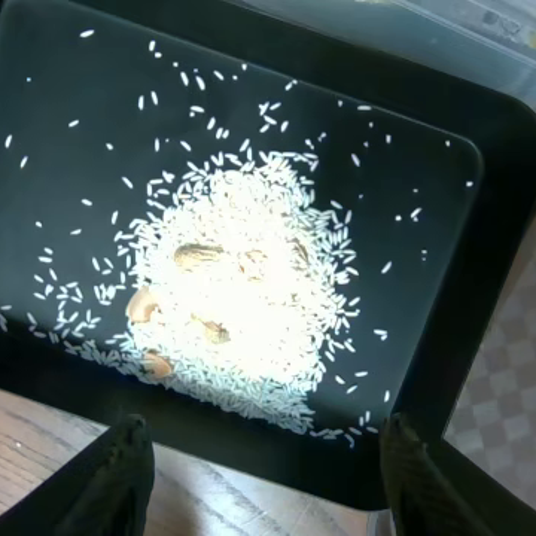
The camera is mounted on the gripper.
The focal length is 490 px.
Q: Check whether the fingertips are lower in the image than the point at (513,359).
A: Yes.
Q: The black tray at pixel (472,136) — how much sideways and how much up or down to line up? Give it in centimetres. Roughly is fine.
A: Right 10 cm / up 3 cm.
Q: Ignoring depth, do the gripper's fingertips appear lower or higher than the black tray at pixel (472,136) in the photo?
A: Lower.
